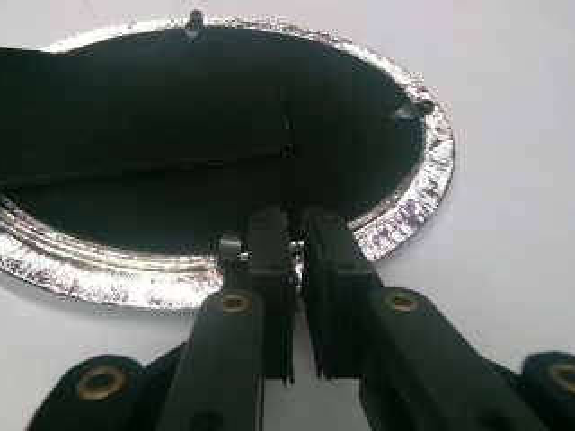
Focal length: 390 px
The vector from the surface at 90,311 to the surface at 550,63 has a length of 220 millimeters.
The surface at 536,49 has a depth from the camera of 195 millimeters.
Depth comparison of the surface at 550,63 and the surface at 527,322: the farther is the surface at 550,63.
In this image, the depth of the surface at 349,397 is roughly 105 millimeters.
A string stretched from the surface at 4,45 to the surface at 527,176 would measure 218 millimeters.
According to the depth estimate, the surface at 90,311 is 107 millimeters from the camera.
